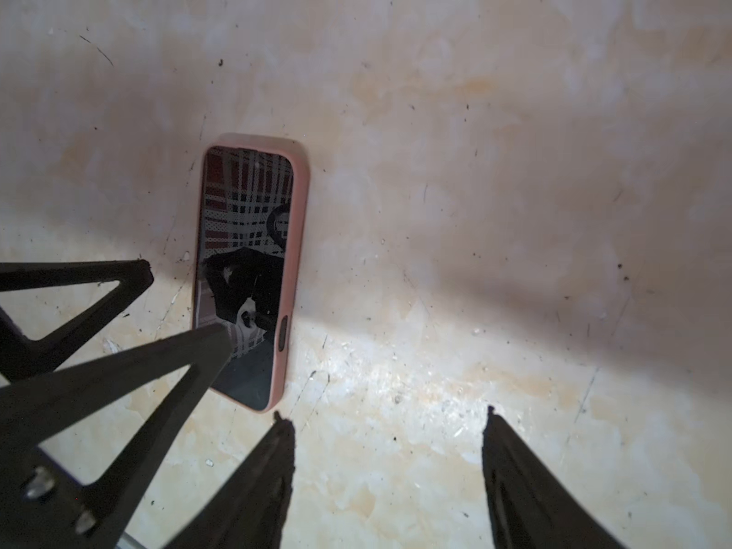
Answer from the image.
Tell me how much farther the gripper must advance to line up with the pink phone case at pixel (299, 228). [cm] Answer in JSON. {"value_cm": 10.8}
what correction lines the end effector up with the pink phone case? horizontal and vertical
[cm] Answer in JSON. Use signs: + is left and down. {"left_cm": 4.9, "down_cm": -2.6}
